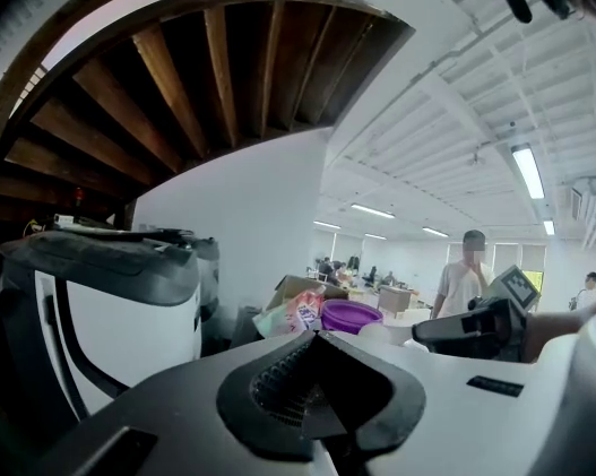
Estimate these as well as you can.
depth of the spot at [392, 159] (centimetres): 214.9
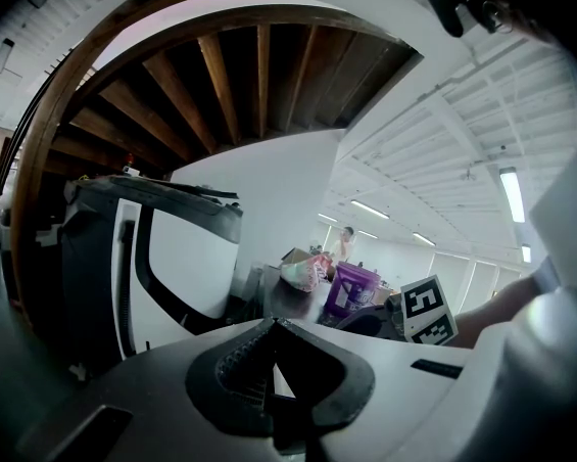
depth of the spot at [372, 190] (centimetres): 322.0
